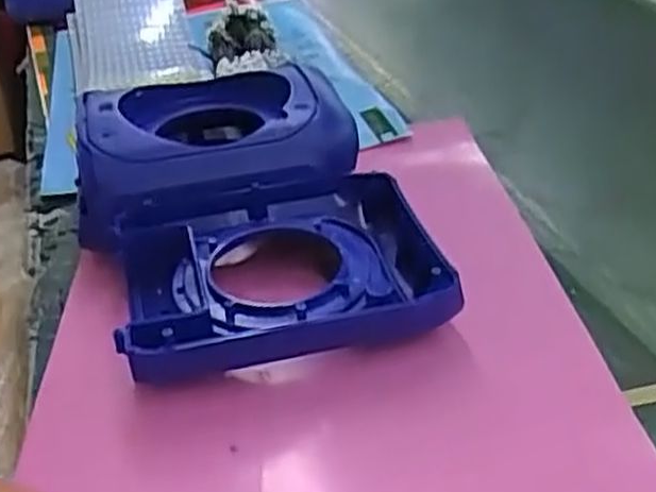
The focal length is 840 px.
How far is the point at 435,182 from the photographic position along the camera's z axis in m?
0.760

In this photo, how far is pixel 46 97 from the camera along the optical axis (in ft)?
3.689

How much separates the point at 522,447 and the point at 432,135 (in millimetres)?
452

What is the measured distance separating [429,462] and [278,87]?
1.302 feet

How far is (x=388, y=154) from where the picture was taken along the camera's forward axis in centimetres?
85.5

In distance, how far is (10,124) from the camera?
1734mm

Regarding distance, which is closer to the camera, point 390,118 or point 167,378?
point 167,378

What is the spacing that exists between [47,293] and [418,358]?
0.300m

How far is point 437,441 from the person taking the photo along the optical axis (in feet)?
1.605

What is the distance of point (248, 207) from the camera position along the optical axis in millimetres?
667

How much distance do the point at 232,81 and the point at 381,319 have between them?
358 mm

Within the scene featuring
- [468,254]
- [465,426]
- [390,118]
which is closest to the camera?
[465,426]

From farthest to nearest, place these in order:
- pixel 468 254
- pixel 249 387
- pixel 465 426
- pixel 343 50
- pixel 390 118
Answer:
pixel 343 50 > pixel 390 118 > pixel 468 254 > pixel 249 387 > pixel 465 426

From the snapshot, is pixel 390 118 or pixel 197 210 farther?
pixel 390 118

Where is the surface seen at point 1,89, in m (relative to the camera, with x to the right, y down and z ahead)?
(-0.658, -0.315, 1.688)

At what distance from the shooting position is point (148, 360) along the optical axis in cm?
51.5

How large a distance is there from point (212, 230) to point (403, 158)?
26.4 centimetres

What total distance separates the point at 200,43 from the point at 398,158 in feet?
1.217

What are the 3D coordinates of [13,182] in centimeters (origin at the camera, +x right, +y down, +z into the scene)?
(-64.2, -13.0, 170.9)

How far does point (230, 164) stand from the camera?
66.3 centimetres

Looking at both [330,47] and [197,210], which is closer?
[197,210]

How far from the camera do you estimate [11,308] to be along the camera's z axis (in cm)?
135.0

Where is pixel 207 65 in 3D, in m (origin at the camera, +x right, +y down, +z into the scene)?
(-0.153, -0.231, 1.068)
